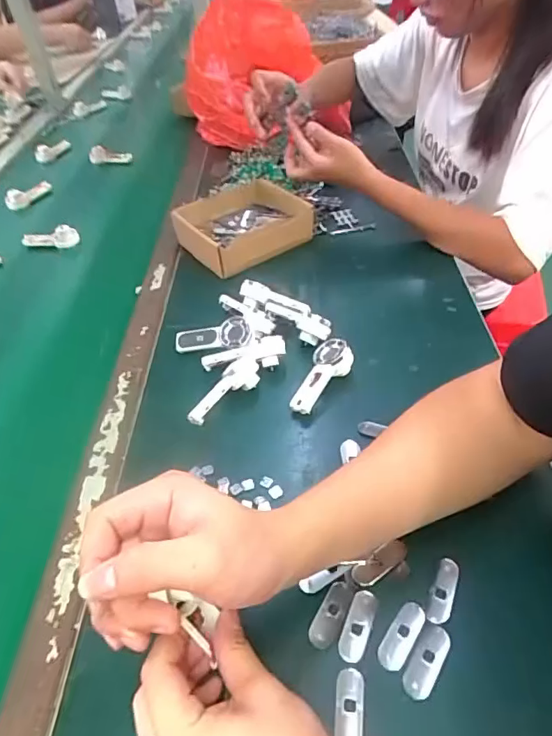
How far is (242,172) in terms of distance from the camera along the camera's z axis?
886 mm

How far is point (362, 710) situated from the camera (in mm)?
330

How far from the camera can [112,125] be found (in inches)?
48.61

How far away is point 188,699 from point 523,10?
33.90 inches

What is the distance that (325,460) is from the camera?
1.548 ft

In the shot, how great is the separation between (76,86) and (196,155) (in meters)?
0.385

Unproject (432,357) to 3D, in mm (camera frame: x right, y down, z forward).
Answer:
(177, -11, 567)

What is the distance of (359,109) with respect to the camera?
996 mm

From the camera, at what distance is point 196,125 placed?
105.3cm

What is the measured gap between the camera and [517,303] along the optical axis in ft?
3.187

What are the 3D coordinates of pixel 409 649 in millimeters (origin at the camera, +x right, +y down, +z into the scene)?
(94, 198, 353)

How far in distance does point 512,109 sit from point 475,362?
0.401 m

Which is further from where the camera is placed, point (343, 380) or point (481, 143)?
point (481, 143)

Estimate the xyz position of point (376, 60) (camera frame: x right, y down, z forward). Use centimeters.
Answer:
(19.4, -59.2, 96.2)

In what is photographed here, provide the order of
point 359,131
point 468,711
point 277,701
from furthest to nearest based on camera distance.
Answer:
point 359,131 → point 468,711 → point 277,701

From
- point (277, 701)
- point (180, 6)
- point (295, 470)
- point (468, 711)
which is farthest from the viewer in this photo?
point (180, 6)

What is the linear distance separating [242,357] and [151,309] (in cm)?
16.4

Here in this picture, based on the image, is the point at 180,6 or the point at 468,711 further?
the point at 180,6

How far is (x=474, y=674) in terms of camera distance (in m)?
0.338

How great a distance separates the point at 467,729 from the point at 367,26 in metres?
1.493

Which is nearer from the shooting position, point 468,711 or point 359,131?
point 468,711

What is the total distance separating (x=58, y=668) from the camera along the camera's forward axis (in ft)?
1.189

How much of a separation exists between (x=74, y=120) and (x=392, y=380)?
1.058m
